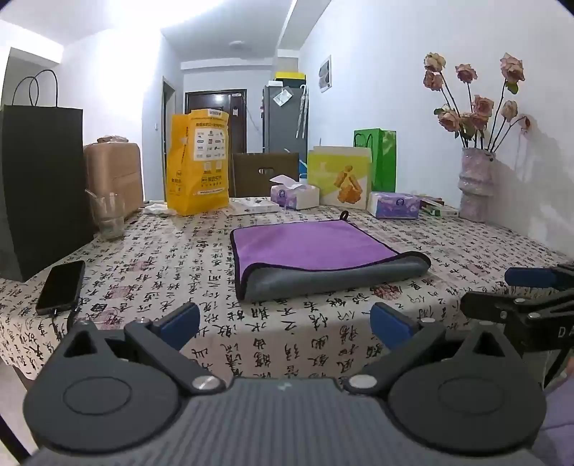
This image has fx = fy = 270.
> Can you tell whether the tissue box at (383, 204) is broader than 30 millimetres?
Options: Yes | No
Yes
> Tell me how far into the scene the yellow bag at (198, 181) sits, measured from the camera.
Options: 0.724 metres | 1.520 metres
0.724 metres
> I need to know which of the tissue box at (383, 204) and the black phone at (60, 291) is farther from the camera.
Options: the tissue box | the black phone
the tissue box
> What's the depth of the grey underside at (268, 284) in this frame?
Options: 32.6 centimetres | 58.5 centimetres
32.6 centimetres
